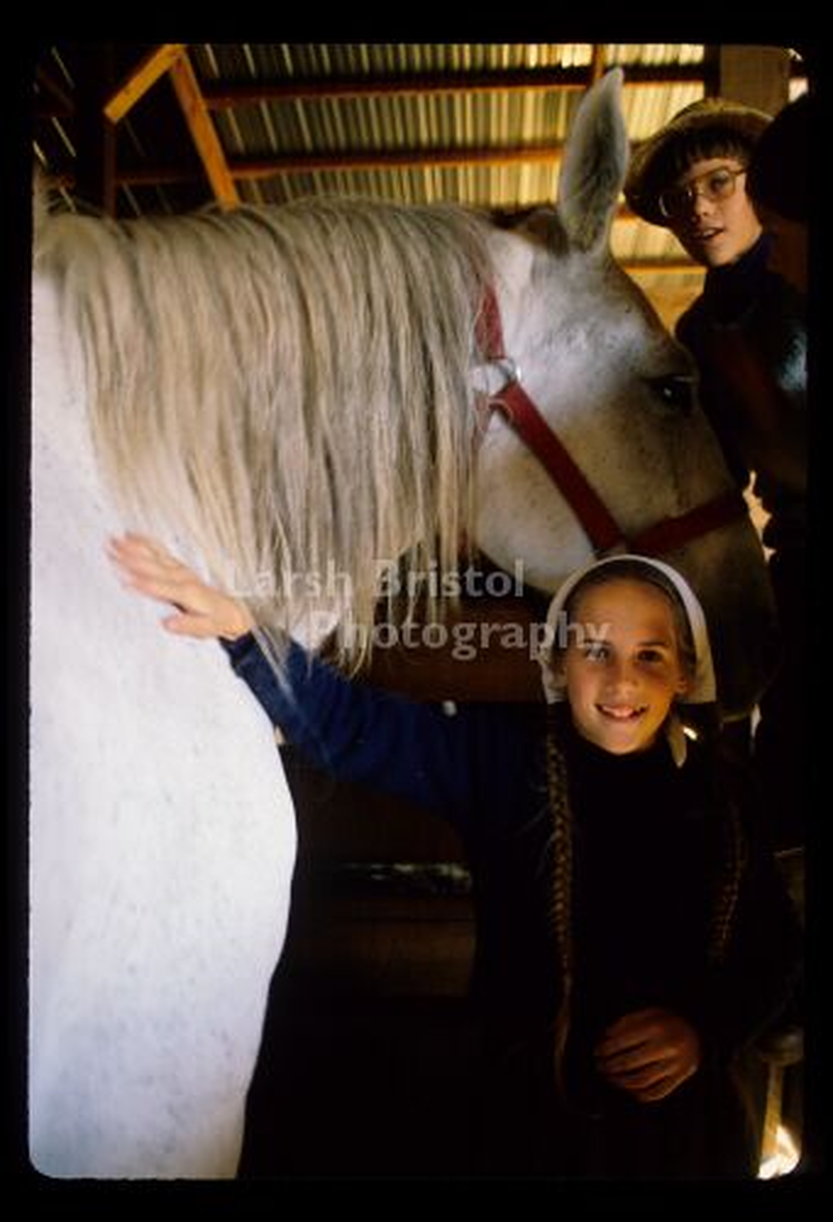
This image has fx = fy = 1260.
* **depth at the person wearing glasses:** 1.83 m
* **the eyeglasses depth (from camera):** 1.83 m
* **measured depth of the white horse:** 1.64 m
* **point column 492, row 812 depth (from camera):** 1.69 m
* **camera depth of point column 194, row 966:** 1.50 m
* **point column 638, row 763 observed depth:** 1.68 m
